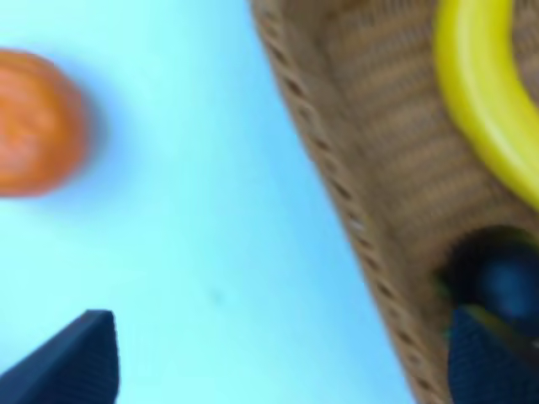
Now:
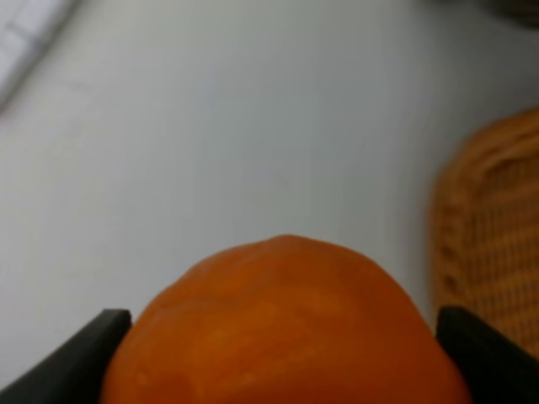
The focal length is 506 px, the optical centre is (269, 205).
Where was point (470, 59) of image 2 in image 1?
out of view
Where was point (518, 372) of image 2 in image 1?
on the gripper
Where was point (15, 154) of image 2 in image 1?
out of view
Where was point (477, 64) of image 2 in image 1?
out of view
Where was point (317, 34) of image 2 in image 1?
out of view
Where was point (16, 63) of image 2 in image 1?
out of view
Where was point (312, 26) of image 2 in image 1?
out of view
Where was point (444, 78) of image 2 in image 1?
out of view
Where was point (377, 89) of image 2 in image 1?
out of view
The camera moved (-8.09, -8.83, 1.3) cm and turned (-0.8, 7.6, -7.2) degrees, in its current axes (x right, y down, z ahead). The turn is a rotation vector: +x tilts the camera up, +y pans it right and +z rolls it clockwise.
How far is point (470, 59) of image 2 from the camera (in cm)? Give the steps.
Same point in image 1: out of view, so can't triangulate
Depth by eye: about 27.6 cm
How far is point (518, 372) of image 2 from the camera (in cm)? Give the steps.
Same point in image 1: it moves with the camera, so can't triangulate
Depth by eye: about 9.4 cm
